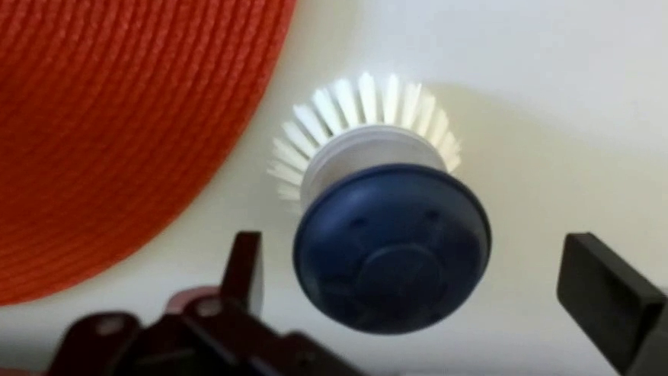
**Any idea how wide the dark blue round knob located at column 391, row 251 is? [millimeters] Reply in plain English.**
The physical width of the dark blue round knob located at column 391, row 251 comes out to 55 mm.

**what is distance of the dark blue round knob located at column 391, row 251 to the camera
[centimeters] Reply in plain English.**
The distance from the camera to the dark blue round knob located at column 391, row 251 is 15.0 cm.

